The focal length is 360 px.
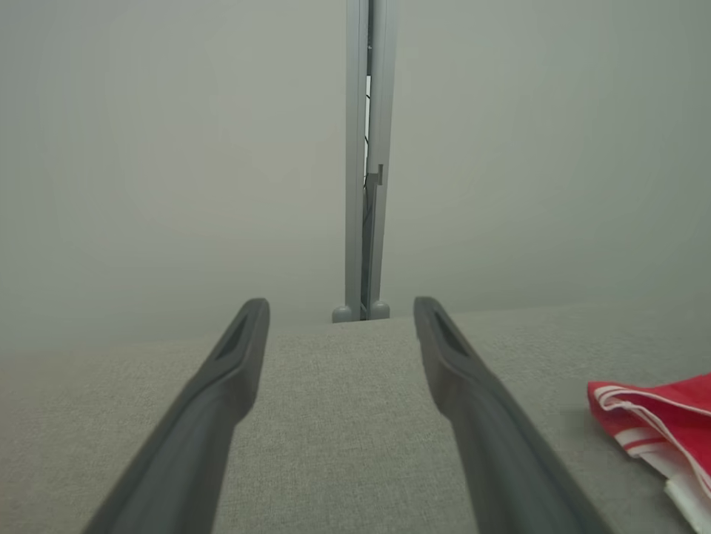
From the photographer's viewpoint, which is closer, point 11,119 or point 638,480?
point 638,480

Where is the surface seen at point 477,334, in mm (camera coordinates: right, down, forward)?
(127, 71, 380)

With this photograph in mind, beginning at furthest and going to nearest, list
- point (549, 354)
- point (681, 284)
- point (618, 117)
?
1. point (681, 284)
2. point (618, 117)
3. point (549, 354)

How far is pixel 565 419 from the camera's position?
0.258 meters

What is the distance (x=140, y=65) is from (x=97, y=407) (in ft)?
1.519

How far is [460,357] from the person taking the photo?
3.19 inches

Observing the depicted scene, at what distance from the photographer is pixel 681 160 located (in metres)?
0.701

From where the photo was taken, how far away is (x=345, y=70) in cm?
54.9

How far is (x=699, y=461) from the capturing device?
19.9cm

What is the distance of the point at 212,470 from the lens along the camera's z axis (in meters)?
0.064

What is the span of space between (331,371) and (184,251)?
414 mm

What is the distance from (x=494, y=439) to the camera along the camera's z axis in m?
0.063

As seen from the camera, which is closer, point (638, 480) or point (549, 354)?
point (638, 480)

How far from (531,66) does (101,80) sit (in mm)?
647

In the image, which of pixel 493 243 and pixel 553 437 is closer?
pixel 553 437

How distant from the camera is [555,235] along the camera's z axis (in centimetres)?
72.3

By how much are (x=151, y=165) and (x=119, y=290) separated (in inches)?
8.95

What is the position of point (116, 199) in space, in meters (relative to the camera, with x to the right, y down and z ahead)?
(-0.374, -0.105, 0.558)

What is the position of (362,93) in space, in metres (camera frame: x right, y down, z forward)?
(0.010, -0.265, 0.570)

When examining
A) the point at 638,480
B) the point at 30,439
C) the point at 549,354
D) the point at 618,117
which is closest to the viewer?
the point at 638,480

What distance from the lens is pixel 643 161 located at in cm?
69.0

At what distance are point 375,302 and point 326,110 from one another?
13.98 inches

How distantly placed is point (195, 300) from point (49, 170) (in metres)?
0.292
